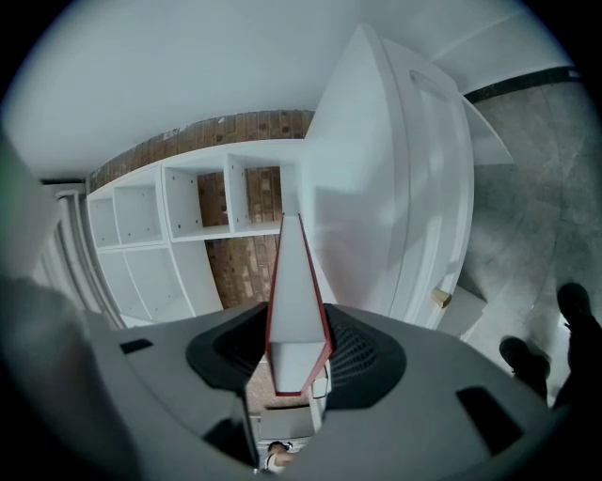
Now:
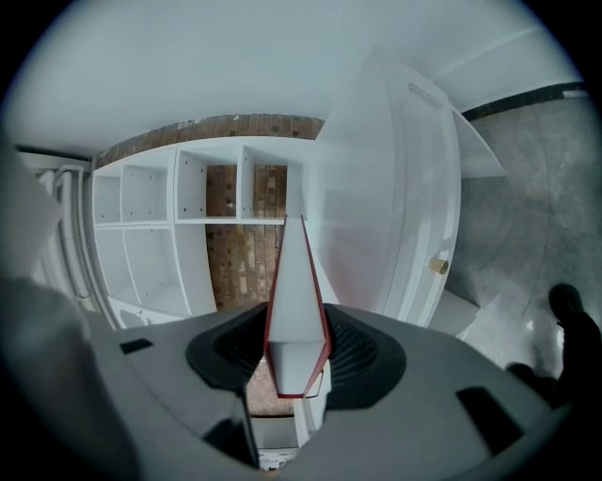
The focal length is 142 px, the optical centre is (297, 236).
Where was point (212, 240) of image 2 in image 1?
[212, 249]
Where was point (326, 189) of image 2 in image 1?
[319, 198]
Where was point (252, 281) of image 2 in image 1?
[257, 284]
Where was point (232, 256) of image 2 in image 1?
[234, 262]
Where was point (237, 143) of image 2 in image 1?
[222, 152]
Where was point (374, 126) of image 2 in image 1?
[367, 134]
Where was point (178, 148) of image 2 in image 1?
[163, 165]
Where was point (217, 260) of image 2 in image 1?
[220, 267]
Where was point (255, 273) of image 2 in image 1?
[259, 277]
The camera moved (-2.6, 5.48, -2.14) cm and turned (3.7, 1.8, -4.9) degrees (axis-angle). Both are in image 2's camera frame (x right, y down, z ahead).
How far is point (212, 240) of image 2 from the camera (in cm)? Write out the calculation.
Same point in image 1: (212, 249)
Lens distortion: too large to triangulate
Estimated depth ~ 74.8 cm
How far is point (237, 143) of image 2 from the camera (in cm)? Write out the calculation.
Same point in image 1: (222, 152)
Lens distortion: too large to triangulate
Estimated depth ~ 40.8 cm
